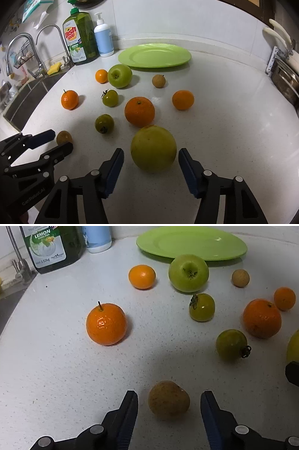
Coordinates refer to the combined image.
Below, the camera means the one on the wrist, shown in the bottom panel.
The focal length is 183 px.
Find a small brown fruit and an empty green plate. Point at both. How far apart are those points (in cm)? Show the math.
Small brown fruit: pixel (168, 399), depth ≈ 11.7 cm
Empty green plate: pixel (191, 242), depth ≈ 33.7 cm
Gap in the image plane ≈ 26.4 cm
Depth gap = 33.7 − 11.7 = 22.0 cm
Total distance = √(gap in the image plane² + depth gap²) = √(26.4² + 22.0²) = 34.4 cm
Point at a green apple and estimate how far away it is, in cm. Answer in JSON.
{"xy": [188, 273], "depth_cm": 19.9}
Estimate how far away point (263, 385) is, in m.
0.146
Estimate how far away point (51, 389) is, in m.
0.146
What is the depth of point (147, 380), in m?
0.153
